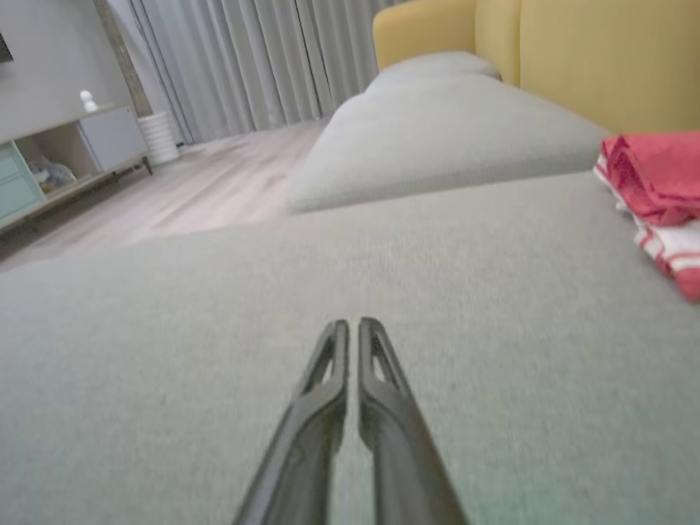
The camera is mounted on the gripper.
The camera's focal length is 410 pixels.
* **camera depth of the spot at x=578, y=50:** 86.2 cm.
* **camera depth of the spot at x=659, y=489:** 13.7 cm.
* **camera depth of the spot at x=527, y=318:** 22.1 cm.
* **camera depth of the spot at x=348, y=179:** 66.3 cm.
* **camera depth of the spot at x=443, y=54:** 245.6 cm.
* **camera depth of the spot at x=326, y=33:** 344.7 cm.
